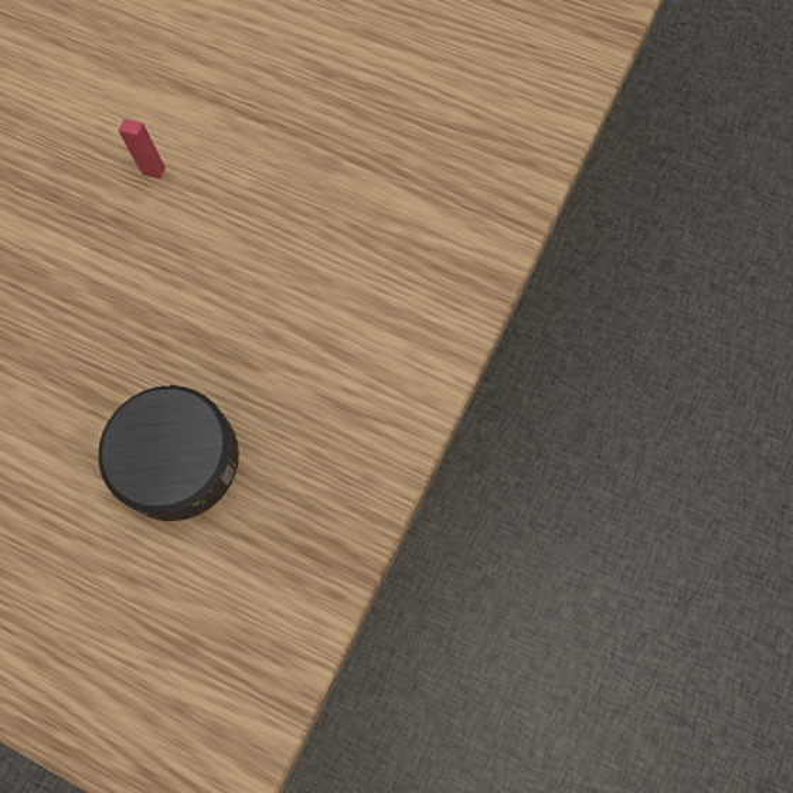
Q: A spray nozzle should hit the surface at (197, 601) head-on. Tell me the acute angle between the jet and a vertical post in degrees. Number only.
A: 0
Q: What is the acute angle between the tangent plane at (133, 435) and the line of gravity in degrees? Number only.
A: 90
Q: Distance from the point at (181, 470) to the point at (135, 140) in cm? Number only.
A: 24.3
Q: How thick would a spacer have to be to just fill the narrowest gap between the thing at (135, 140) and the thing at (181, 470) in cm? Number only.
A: 18.0
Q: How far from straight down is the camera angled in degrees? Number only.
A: 19
